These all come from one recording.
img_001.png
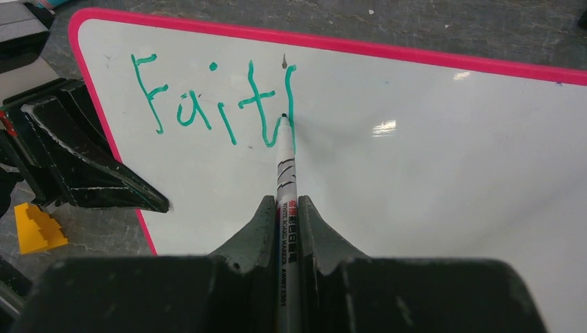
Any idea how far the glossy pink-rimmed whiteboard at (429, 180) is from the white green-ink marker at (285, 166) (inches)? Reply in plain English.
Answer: Going straight from the glossy pink-rimmed whiteboard at (429, 180) to the white green-ink marker at (285, 166) covers 3.6 inches.
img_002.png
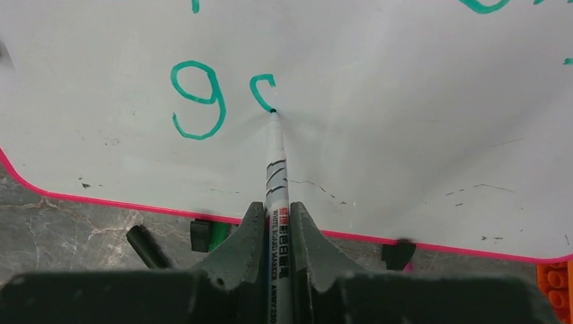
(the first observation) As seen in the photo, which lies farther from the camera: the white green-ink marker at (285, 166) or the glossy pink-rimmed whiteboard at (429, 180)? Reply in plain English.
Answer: Checking the white green-ink marker at (285, 166) against the glossy pink-rimmed whiteboard at (429, 180), the farther from the camera turns out to be the glossy pink-rimmed whiteboard.
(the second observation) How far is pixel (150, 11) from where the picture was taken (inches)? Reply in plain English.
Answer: The image puts pixel (150, 11) at a depth of 6.0 inches.
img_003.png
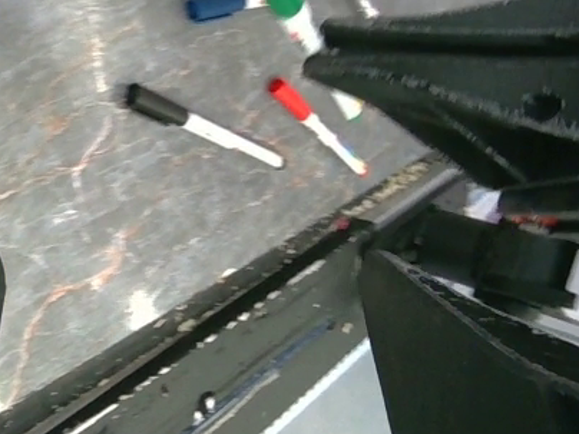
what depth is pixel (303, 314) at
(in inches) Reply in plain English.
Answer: The depth of pixel (303, 314) is 19.8 inches.
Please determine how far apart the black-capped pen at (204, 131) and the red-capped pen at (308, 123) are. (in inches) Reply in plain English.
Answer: The vector from the black-capped pen at (204, 131) to the red-capped pen at (308, 123) has a length of 4.1 inches.
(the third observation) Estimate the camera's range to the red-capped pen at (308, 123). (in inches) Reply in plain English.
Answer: Relative to the camera, the red-capped pen at (308, 123) sits at a depth of 17.2 inches.
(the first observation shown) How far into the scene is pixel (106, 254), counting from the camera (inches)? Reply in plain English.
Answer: The estimated depth of pixel (106, 254) from the camera is 15.6 inches.
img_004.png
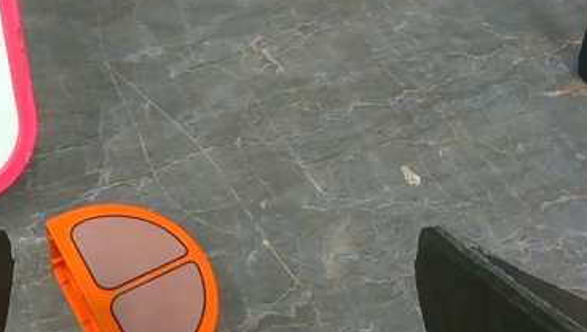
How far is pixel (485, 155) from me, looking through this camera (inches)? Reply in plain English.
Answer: Looking through the camera, pixel (485, 155) is about 12.0 inches away.
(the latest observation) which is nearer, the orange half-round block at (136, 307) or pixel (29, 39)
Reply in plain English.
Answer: In the comparison between the orange half-round block at (136, 307) and pixel (29, 39), the closer to the camera is the orange half-round block at (136, 307).
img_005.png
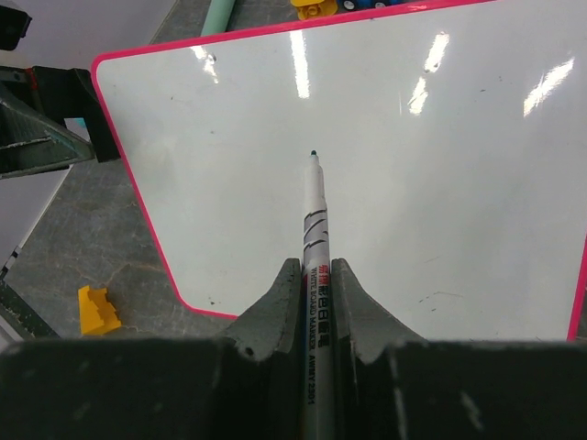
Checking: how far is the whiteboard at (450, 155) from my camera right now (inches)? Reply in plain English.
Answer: Looking through the camera, the whiteboard at (450, 155) is about 10.9 inches away.
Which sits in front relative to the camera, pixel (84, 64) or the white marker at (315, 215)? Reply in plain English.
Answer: Between pixel (84, 64) and the white marker at (315, 215), the one more in the foreground is the white marker at (315, 215).
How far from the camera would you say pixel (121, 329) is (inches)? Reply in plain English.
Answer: Relative to the camera, pixel (121, 329) sits at a depth of 22.0 inches.
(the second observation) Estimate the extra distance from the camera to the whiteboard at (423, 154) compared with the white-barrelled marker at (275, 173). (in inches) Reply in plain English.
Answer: The depth of the whiteboard at (423, 154) minus the depth of the white-barrelled marker at (275, 173) comes out to 1.8 inches.
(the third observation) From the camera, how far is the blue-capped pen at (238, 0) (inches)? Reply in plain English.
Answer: Seen from the camera, the blue-capped pen at (238, 0) lies at a depth of 13.7 inches.
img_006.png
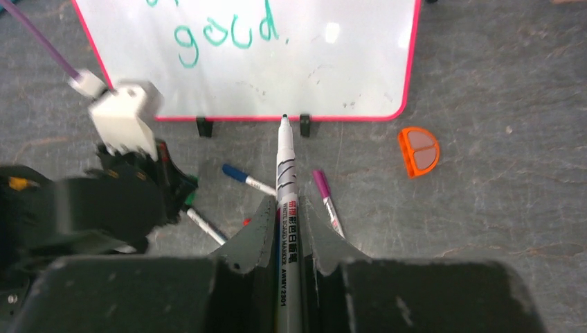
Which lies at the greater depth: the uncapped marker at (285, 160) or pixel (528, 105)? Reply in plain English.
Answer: Out of the uncapped marker at (285, 160) and pixel (528, 105), the one further from the camera is pixel (528, 105).
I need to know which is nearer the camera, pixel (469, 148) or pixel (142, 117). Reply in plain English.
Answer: Between pixel (469, 148) and pixel (142, 117), the one closer to the camera is pixel (142, 117).
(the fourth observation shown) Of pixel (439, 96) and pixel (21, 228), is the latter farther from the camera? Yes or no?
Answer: no
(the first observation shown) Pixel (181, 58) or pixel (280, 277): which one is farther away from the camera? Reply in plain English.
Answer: Comparing pixel (280, 277) and pixel (181, 58), the more distant object is pixel (181, 58).
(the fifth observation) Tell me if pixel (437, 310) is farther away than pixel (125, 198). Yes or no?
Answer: no
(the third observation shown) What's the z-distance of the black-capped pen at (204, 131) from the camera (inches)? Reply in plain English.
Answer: Relative to the camera, the black-capped pen at (204, 131) sits at a depth of 14.0 inches.
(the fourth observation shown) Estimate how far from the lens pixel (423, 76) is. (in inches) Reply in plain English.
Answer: The camera sees pixel (423, 76) at a depth of 12.8 inches.
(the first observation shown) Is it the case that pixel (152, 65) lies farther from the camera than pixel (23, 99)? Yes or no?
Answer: no
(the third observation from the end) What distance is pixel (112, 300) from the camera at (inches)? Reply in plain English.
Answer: The distance from the camera to pixel (112, 300) comes out to 7.6 inches.
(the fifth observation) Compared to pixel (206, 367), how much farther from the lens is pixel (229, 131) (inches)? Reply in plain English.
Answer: Measured from the camera, pixel (229, 131) sits behind pixel (206, 367) by 12.2 inches.
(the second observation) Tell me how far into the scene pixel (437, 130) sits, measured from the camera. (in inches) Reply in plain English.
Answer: The distance from the camera to pixel (437, 130) is 7.2 inches.
